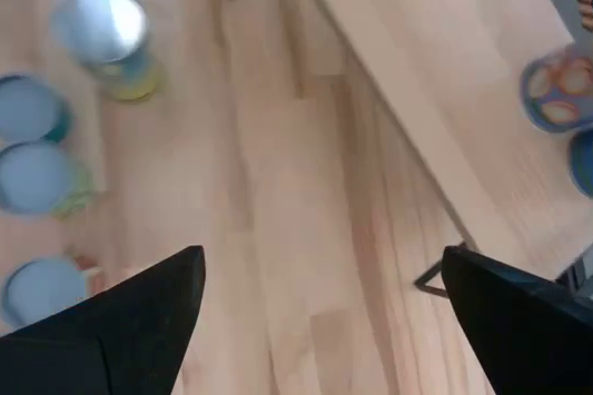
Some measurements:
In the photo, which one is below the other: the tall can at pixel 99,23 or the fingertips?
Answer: the fingertips
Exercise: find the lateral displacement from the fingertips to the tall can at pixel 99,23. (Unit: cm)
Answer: left by 16.1
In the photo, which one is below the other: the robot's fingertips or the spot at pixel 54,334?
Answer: the spot at pixel 54,334
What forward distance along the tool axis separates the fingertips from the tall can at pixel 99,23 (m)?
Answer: 0.209
